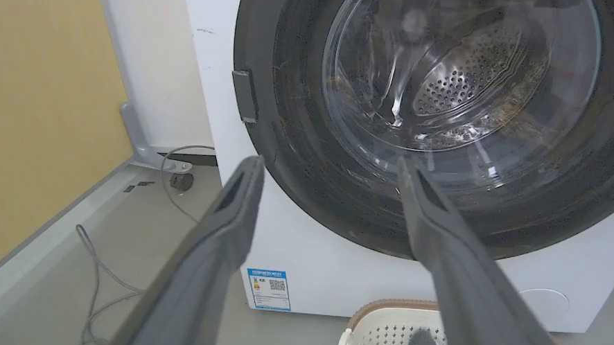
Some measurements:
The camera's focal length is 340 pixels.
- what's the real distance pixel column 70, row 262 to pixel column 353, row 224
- 0.768 m
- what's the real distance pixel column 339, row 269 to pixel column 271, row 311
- 0.214 m
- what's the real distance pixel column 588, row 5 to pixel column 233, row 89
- 0.394 m
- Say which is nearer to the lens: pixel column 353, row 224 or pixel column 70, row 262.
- pixel column 353, row 224
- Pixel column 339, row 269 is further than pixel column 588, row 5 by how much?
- 0.272 m
